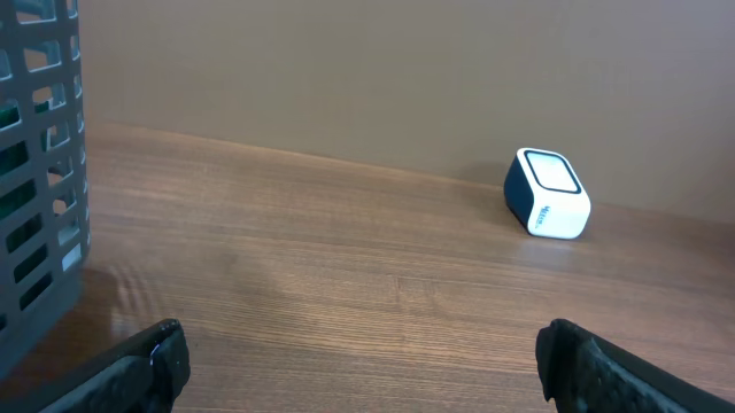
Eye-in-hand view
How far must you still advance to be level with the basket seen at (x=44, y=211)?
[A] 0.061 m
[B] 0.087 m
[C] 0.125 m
[C]
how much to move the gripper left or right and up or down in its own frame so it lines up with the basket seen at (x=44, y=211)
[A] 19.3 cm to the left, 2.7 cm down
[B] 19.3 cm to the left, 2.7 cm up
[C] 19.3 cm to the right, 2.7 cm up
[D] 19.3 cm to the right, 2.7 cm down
[A]
